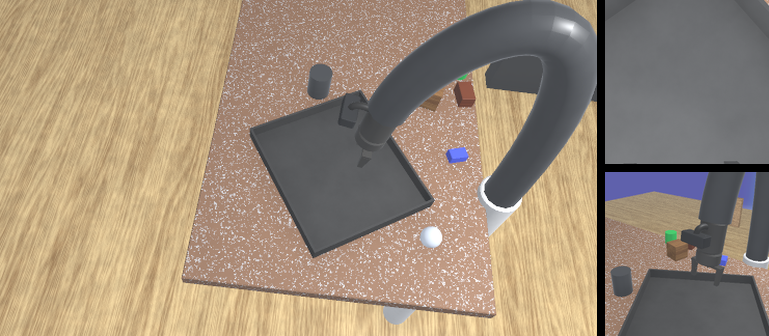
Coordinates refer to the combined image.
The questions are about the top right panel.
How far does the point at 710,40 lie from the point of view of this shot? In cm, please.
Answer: Estimated at 18.7 cm.
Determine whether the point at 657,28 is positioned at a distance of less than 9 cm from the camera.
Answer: no
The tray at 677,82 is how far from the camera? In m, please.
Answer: 0.178 m or so.
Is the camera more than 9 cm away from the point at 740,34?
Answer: yes
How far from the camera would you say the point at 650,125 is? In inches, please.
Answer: 6.7 in.
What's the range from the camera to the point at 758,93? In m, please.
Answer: 0.183 m, roughly.
